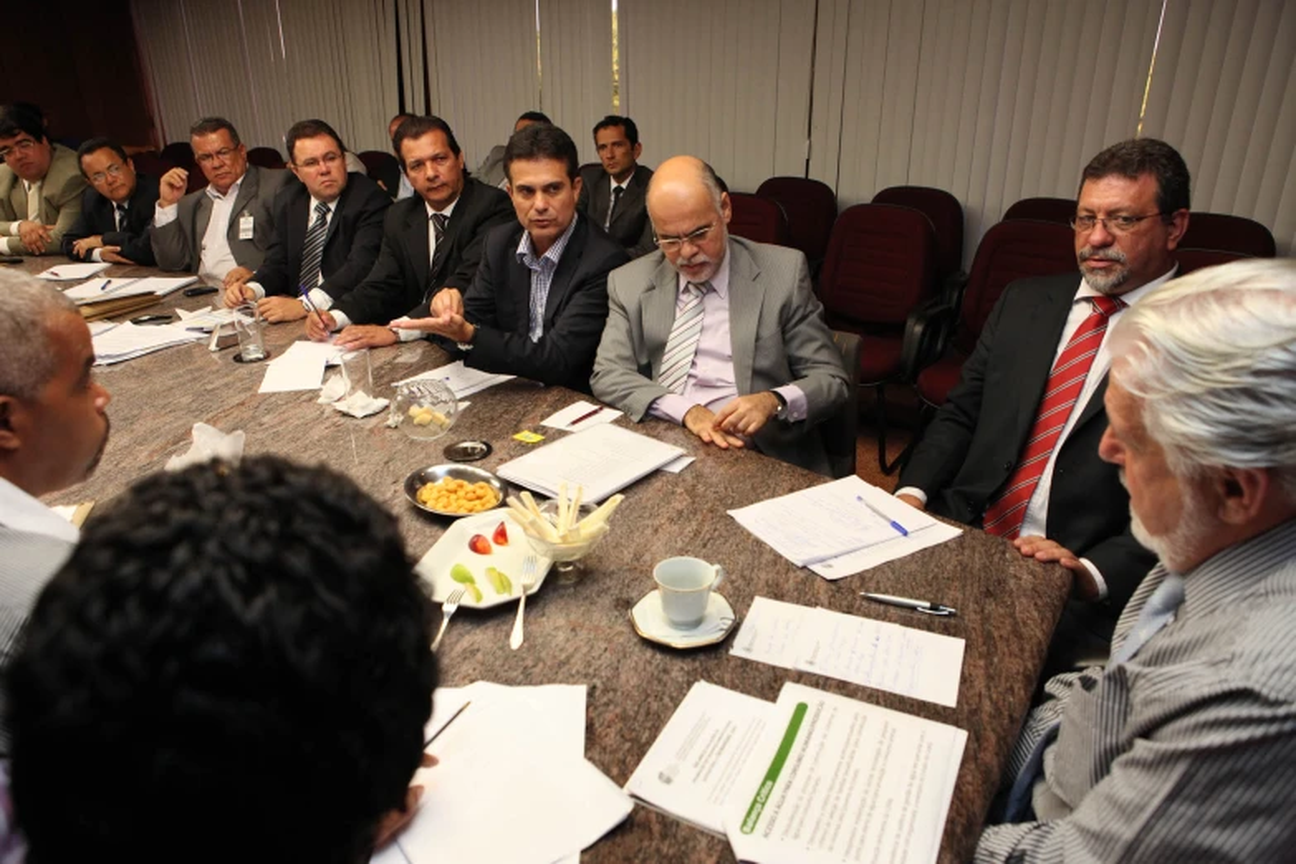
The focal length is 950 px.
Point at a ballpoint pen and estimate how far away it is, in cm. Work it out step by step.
Position in the image: (912, 604)
Endpoints: (859, 595), (957, 613)
Size in the image = sqrt((957 - 859)^2 + (613 - 595)^2) = 100 px
True size: about 11.9 cm
Distance = focal length * true size / size in the image = 950 * 11.9 / 100 = 113.0 cm
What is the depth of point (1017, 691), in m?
1.028
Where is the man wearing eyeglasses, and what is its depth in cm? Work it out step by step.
Position in the image: (1056, 398)
Endpoints: (1046, 671), (1121, 144)
Size in the image = sqrt((1121 - 1046)^2 + (671 - 144)^2) = 532 px
True size: about 91.8 cm
Distance = focal length * true size / size in the image = 950 * 91.8 / 532 = 163.9 cm
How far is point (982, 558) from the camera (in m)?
1.241
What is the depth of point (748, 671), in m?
1.052
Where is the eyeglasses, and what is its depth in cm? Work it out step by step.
Position in the image: (1109, 222)
Endpoints: (1071, 225), (1161, 214)
Size in the image = sqrt((1161 - 1071)^2 + (225 - 214)^2) = 91 px
True size: about 15.3 cm
Distance = focal length * true size / size in the image = 950 * 15.3 / 91 = 159.7 cm
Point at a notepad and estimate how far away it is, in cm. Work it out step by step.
Position in the image: (590, 462)
Endpoints: (499, 474), (682, 451)
Size in the image = sqrt((682 - 499)^2 + (474 - 451)^2) = 184 px
True size: about 28.9 cm
Distance = focal length * true size / size in the image = 950 * 28.9 / 184 = 149.2 cm
